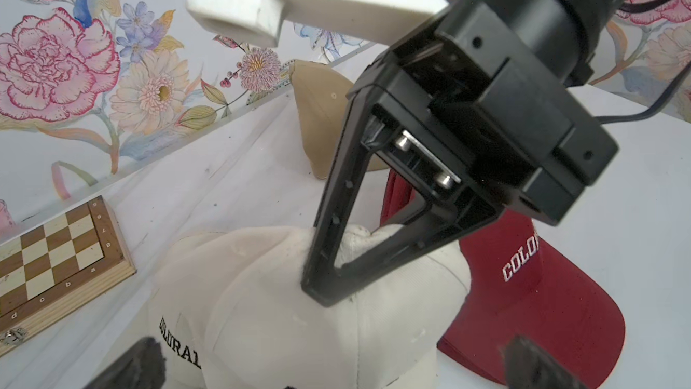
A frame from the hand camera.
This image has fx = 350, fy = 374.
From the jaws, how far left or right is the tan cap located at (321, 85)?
1.9 centimeters to the left
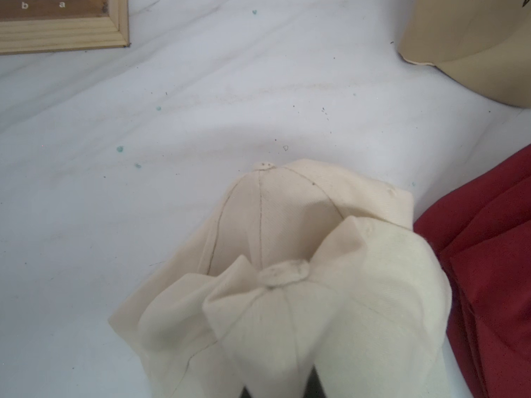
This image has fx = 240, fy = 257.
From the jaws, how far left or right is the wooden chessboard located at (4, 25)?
20.6 centimeters to the left
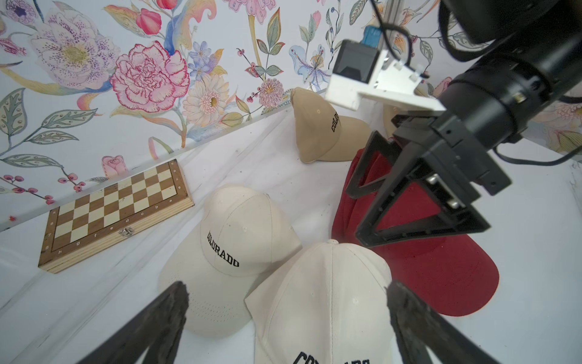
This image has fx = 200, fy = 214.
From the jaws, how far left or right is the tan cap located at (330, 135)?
9.7 centimeters to the right
